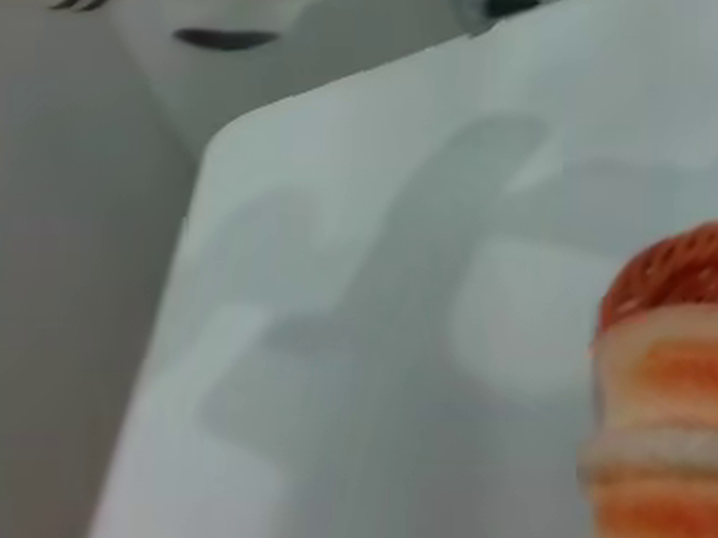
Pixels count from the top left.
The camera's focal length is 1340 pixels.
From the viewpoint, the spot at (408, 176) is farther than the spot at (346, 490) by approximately 16.2 cm.
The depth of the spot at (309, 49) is 104.4 cm.
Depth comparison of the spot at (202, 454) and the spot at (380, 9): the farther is the spot at (380, 9).
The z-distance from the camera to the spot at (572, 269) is 61.9 cm.
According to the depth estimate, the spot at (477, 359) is 60.2 cm from the camera.
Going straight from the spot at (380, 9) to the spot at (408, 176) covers 30.0 cm.
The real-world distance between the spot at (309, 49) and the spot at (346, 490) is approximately 53.6 cm.
